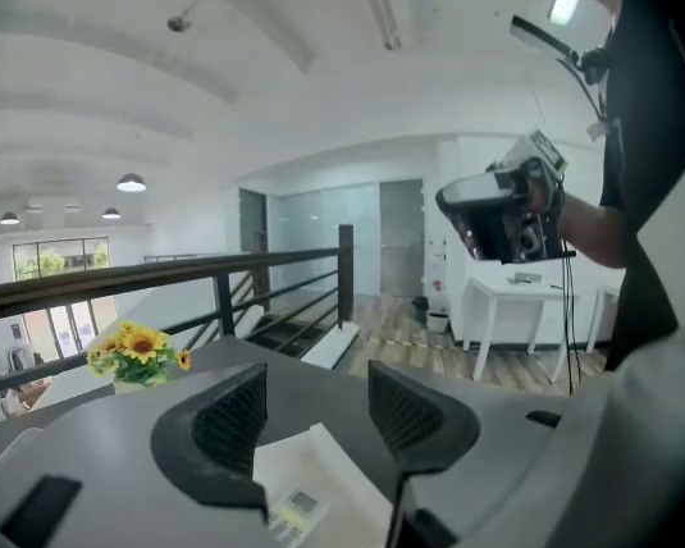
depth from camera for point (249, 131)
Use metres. Approx. 2.63 m
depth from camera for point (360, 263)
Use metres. Approx. 4.54 m
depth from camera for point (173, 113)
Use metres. Approx. 2.28 m
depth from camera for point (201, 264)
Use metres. Approx. 0.62 m
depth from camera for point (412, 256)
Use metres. Approx. 4.08 m
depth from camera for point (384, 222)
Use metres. Approx. 4.21 m
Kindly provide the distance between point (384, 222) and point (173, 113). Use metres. Approx. 5.12 m
